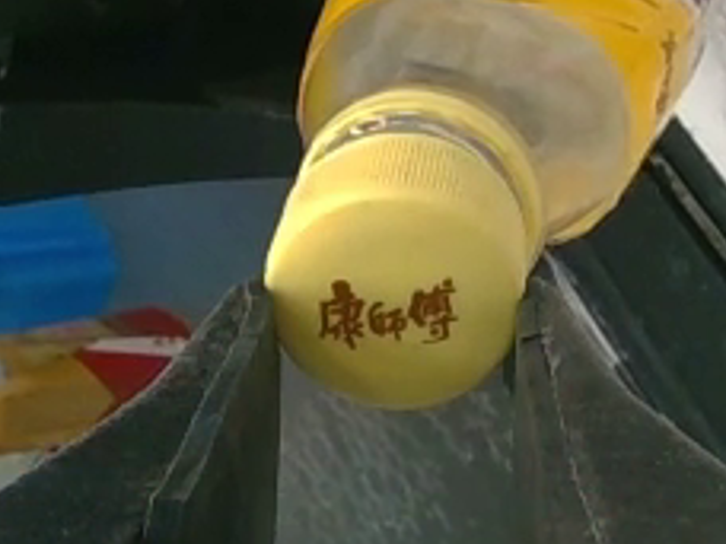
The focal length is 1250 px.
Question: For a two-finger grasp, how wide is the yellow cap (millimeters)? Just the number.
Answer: 27

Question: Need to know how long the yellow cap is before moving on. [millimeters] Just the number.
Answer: 38

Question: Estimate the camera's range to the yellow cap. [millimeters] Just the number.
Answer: 134

